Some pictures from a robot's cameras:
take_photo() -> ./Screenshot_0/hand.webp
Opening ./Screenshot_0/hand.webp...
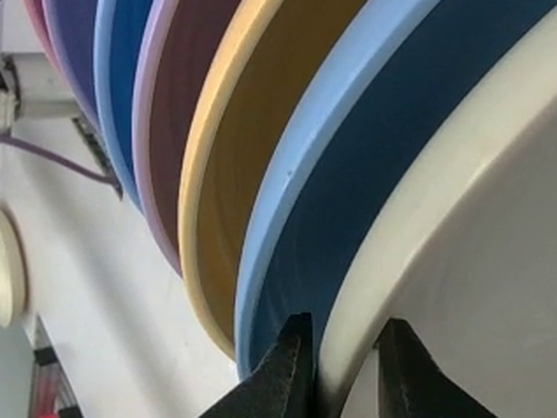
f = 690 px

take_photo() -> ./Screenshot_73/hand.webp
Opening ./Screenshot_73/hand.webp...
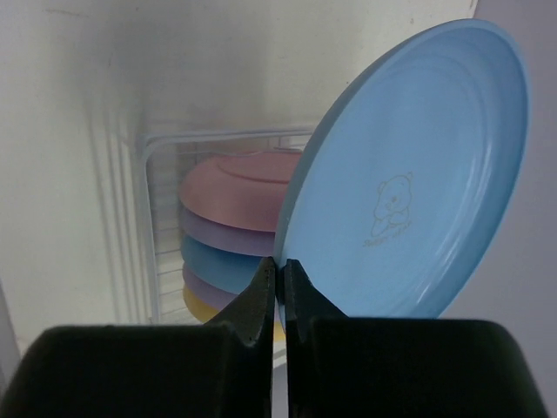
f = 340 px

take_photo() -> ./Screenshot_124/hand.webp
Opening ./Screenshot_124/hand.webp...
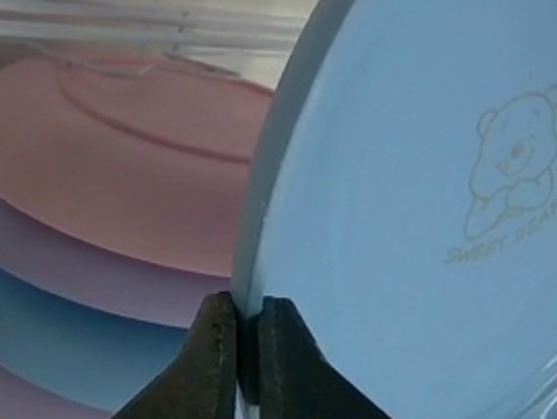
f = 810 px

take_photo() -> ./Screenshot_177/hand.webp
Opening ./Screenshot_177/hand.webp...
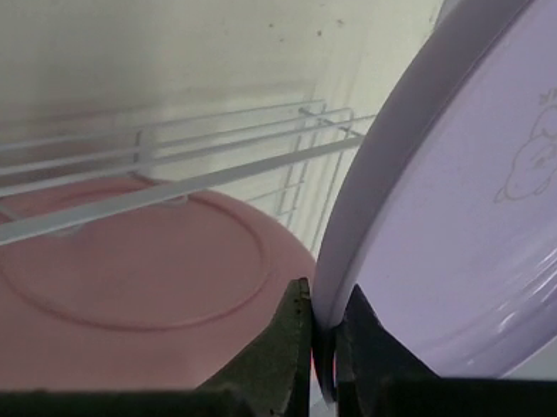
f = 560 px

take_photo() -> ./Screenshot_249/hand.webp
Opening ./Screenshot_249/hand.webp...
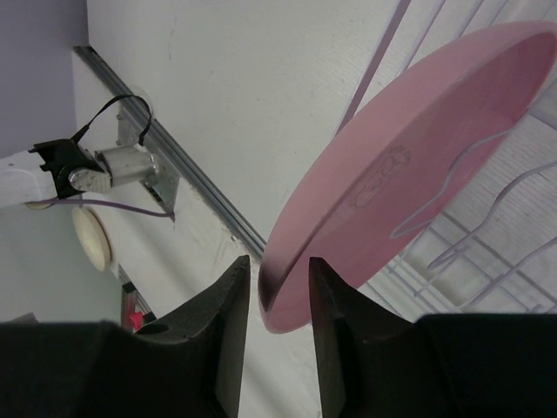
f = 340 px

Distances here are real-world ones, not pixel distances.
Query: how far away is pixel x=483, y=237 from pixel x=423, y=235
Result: 4.8 cm
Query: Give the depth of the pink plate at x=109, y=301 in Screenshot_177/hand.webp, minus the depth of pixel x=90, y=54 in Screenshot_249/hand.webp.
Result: -43.0 cm
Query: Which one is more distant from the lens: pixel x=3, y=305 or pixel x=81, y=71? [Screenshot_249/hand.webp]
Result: pixel x=3, y=305
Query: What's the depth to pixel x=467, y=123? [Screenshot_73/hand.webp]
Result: 20.1 cm
